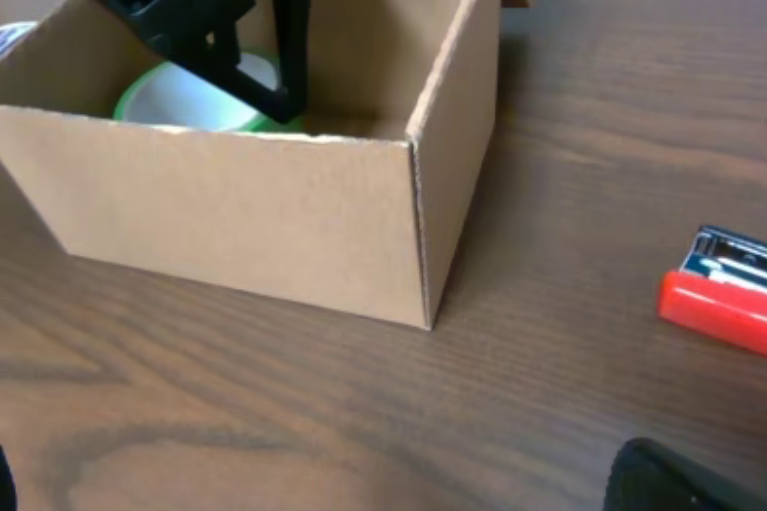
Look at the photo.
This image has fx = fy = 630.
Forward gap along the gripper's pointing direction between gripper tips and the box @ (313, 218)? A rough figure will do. The box is 14 cm ahead.
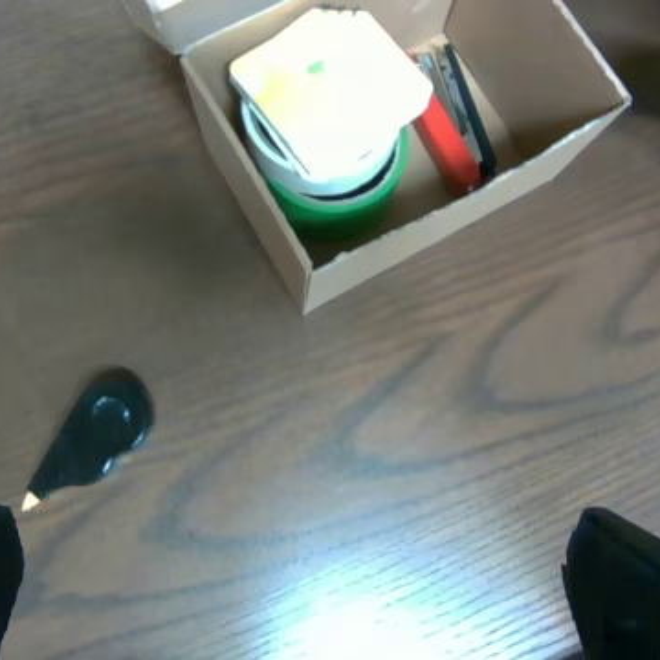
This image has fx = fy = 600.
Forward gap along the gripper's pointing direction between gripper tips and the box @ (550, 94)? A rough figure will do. The box is 30 cm ahead.
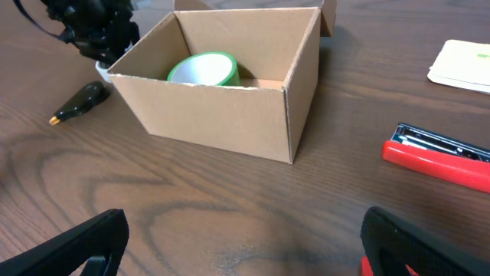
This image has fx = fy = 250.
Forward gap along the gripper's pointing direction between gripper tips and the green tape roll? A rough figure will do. The green tape roll is 27 cm ahead.
